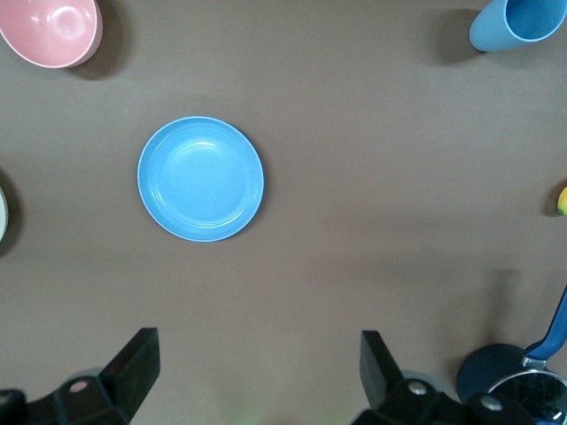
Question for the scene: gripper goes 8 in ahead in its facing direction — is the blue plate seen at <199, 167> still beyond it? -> yes
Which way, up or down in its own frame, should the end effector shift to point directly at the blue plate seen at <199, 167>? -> You'd move up.
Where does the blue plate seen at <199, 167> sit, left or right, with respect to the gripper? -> It's left for the blue plate seen at <199, 167>.
